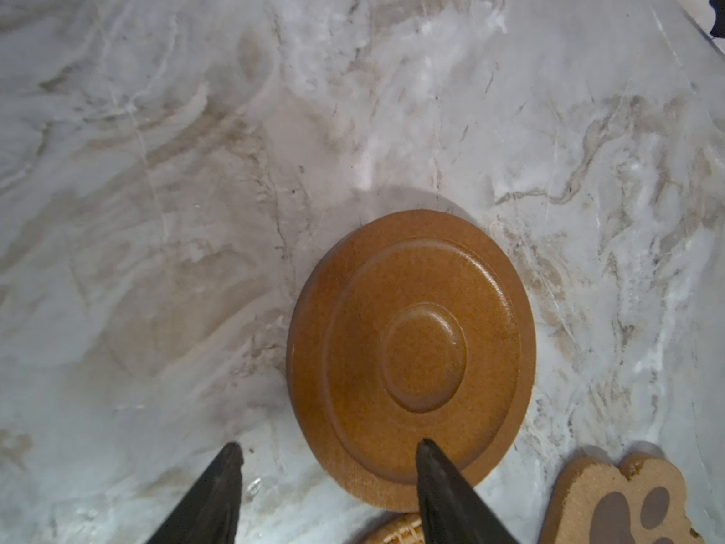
<question>What's the depth of pixel [127, 385] in this frame? Use centimeters. A rough figure will do. Write numbers in words.</question>
<answer>nine centimetres</answer>
<question>Is pixel [404, 175] less than 9 centimetres away from where the picture was taken?</question>
<answer>no</answer>
<question>How far from the camera would you say pixel [366, 398] is? Use centimeters. A rough figure will do. Write numbers in words.</question>
<answer>twelve centimetres</answer>
<question>Distance from pixel [404, 175] to pixel [113, 36]? Use centimeters. A rough figure will do. Write numbers in words.</question>
<answer>eleven centimetres</answer>
